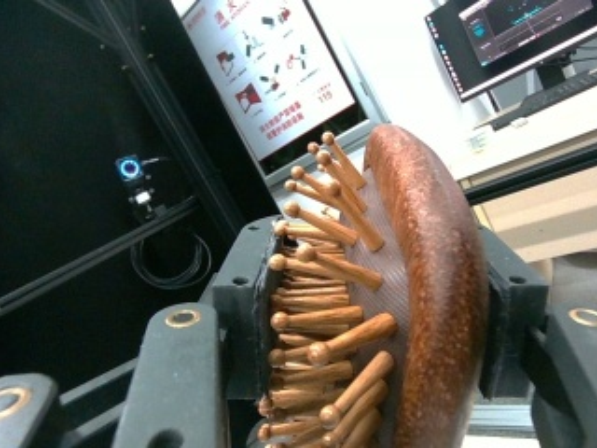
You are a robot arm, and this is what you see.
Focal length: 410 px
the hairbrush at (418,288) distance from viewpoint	0.07 m
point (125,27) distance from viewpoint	1.33 m
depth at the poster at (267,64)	1.42 m
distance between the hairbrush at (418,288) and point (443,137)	1.40 m
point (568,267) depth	1.66 m
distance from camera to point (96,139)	1.32 m
